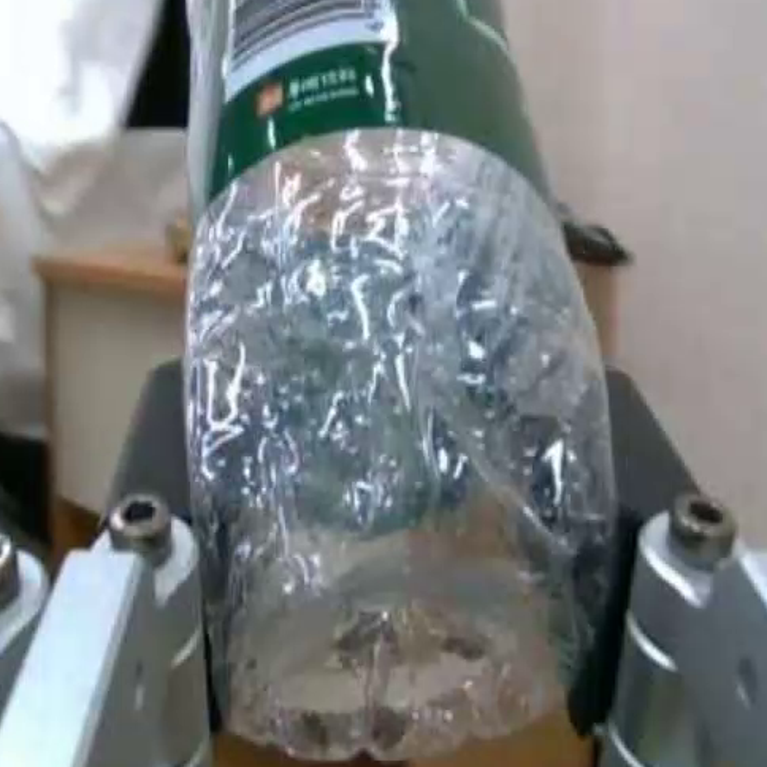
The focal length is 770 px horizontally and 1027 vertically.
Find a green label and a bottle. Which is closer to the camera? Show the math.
Green label: pixel (385, 56), depth: about 10.7 cm
Bottle: pixel (401, 425), depth: about 8.6 cm
Compare the depths: 8.6 < 10.7
Closer: bottle
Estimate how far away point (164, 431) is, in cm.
10.5
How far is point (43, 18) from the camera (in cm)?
81.3
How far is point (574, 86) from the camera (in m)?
0.752
